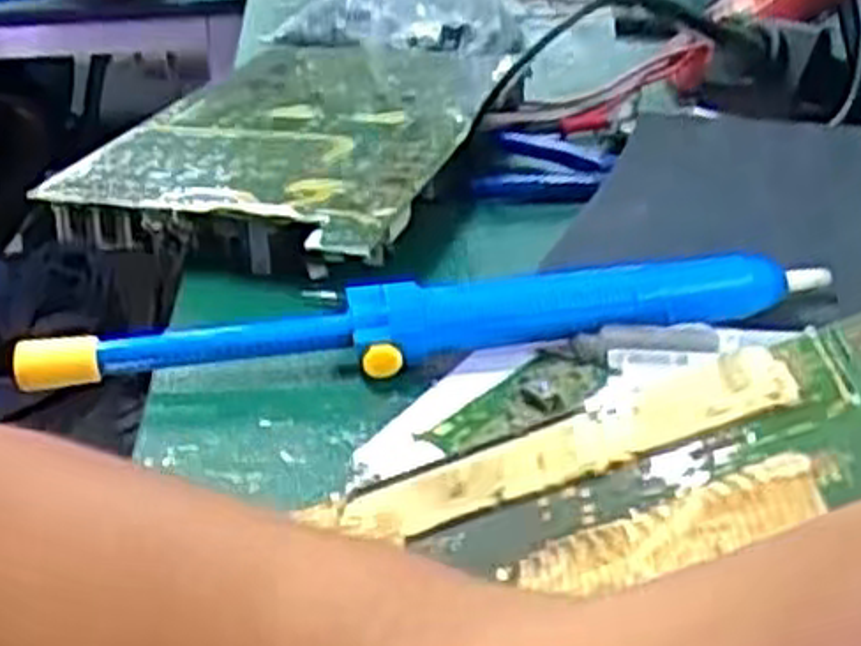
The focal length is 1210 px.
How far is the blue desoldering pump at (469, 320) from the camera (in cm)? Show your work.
Edge pixels: (11, 351), (830, 284)
True size ≈ 33.3 cm
Apparent size = √((830 - 11)² + (351 - 284)²) = 822 px
Depth = focal length × true size / apparent size = 1210 × 33.3 / 822 = 49.0 cm
